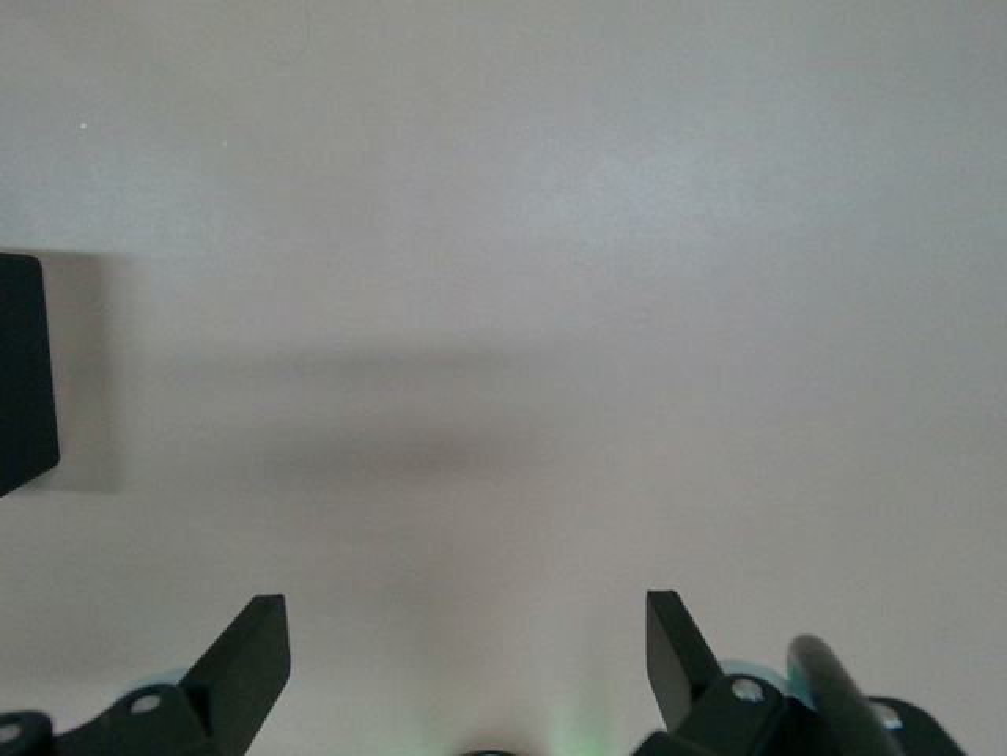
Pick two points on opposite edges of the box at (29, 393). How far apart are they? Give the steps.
Real size ≈ 22.3 cm
Endpoints: (29, 255), (29, 481)
Apparent size = 481 - 255 = 226 px
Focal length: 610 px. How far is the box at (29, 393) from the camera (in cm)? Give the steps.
Distance from the camera = focal length * real size / apparent size = 610 * 22.3 / 226 = 60.2 cm
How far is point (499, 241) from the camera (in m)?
0.588
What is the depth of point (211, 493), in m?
0.658
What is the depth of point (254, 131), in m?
0.580
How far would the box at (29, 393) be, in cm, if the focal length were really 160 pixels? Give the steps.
Distance from the camera = focal length * real size / apparent size = 160 * 22.3 / 226 = 15.8 cm
